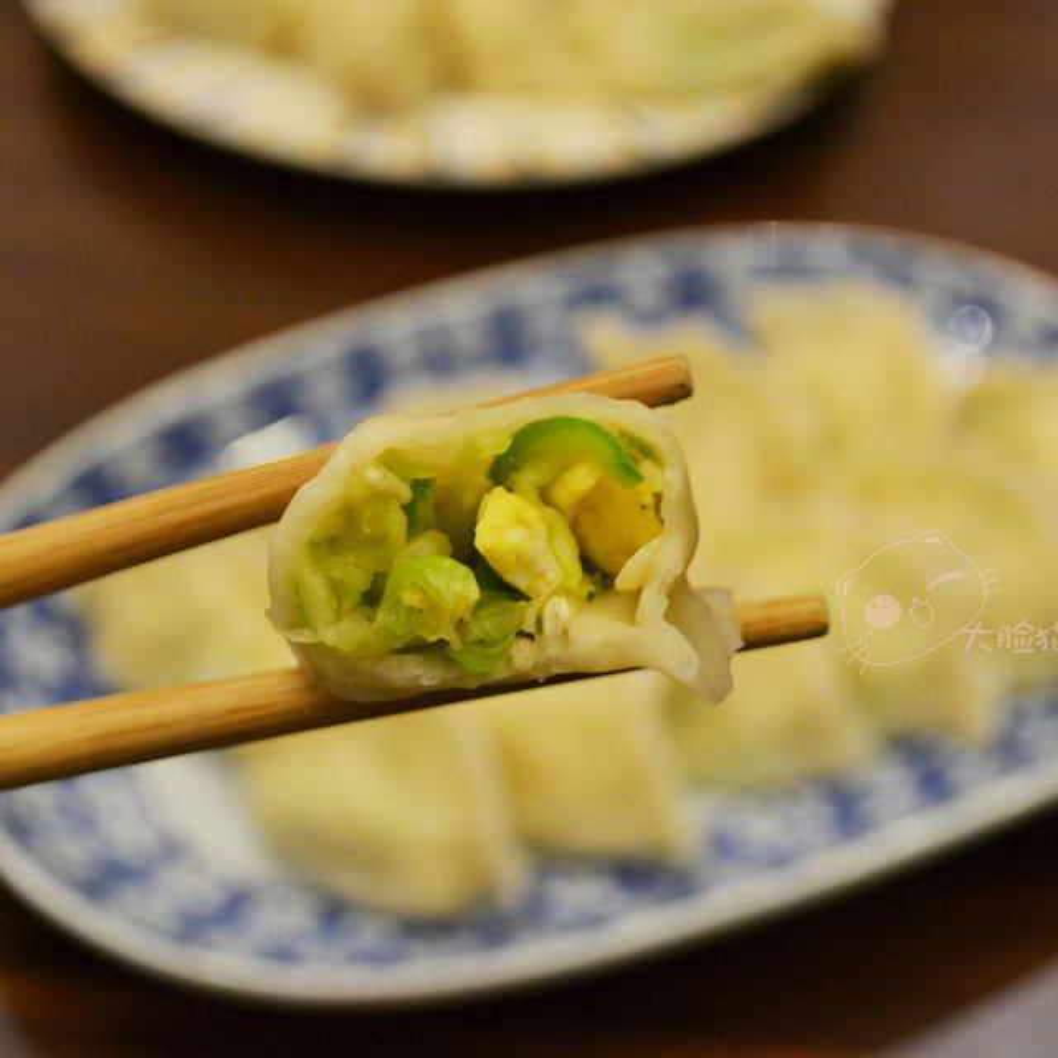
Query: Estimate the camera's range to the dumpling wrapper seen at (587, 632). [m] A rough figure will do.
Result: 0.20 m
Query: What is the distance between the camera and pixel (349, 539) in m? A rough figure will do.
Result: 0.21 m
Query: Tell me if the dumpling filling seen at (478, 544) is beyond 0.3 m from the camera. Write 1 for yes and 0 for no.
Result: 0
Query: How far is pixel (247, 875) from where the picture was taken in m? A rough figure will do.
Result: 0.31 m
